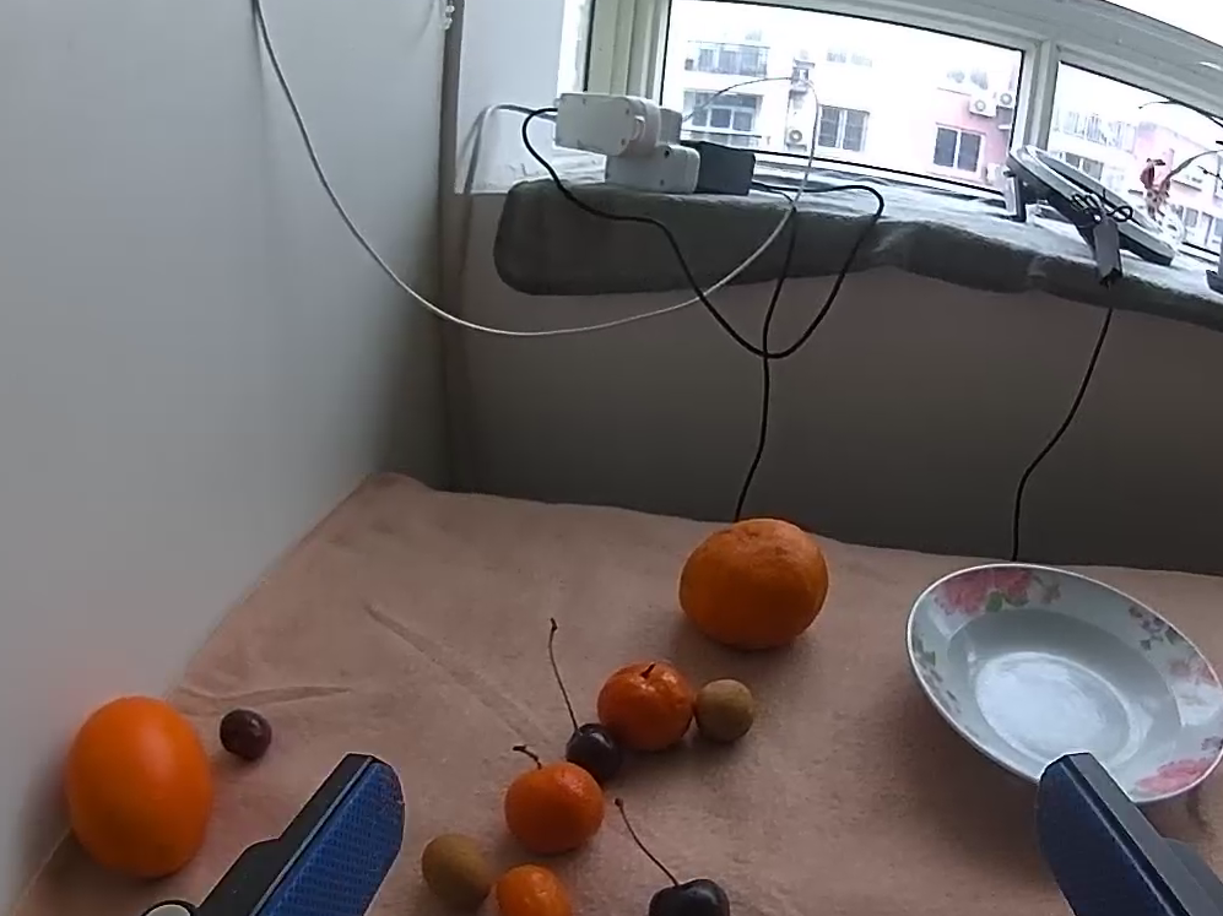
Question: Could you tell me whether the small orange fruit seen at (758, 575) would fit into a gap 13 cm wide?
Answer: yes

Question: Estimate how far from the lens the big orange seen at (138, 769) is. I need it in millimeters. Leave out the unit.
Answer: 203

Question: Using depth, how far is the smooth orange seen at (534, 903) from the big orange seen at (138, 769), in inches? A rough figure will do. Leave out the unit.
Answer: 6

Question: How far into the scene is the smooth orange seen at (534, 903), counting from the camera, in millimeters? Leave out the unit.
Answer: 223

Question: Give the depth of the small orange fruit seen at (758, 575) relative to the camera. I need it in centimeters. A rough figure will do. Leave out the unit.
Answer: 36

